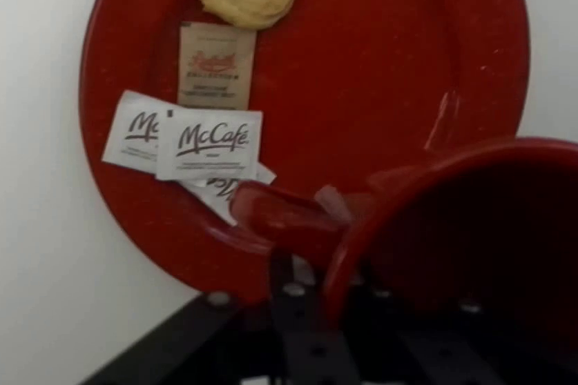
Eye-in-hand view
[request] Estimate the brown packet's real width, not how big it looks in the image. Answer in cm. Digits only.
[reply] 4.3
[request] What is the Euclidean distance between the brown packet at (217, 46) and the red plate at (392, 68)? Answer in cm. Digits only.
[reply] 10.8
